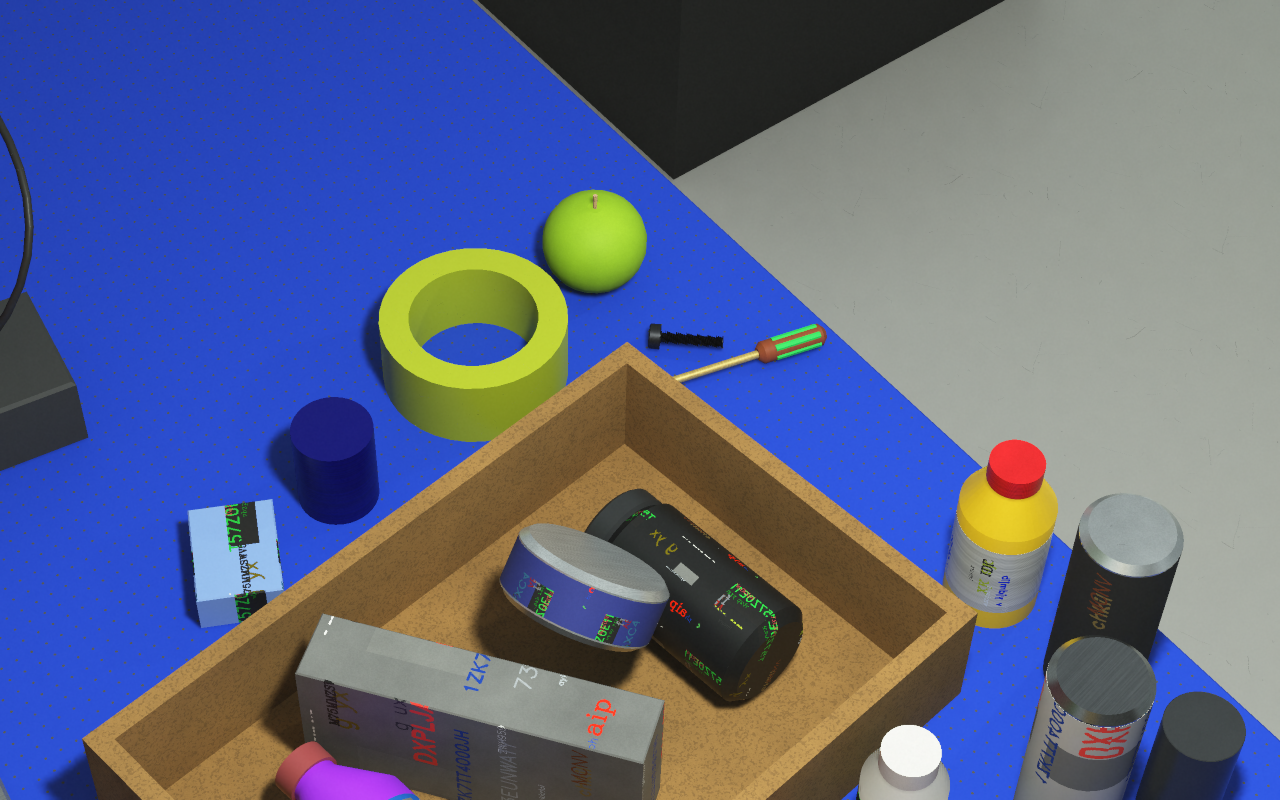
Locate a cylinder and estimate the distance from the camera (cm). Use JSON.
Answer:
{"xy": [335, 460], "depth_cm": 138.6}

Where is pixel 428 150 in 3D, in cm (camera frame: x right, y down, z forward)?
(-13.7, -16.1, 162.6)

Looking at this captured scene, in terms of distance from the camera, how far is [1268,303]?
264.8 cm

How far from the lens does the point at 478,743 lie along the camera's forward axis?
126.1 centimetres

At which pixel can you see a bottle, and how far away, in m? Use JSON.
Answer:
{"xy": [1002, 535], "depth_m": 1.332}

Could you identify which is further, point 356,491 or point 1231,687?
point 1231,687

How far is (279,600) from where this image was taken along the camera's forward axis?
1304 mm

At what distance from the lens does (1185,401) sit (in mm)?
2558

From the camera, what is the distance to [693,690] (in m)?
1.359

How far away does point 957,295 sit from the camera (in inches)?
104.14

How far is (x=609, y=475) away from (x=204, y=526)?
0.765 feet

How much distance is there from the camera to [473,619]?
4.547ft

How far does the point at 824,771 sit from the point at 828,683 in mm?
97

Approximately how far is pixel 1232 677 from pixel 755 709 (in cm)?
110.8

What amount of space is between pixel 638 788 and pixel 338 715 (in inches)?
6.25

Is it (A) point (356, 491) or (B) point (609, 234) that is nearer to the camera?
(A) point (356, 491)

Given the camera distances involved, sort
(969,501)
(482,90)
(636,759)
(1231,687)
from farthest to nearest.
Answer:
(1231,687) > (482,90) > (969,501) > (636,759)

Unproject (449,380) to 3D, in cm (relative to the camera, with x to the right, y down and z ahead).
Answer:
(-10.9, -1.1, 143.8)

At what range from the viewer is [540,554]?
127.6cm
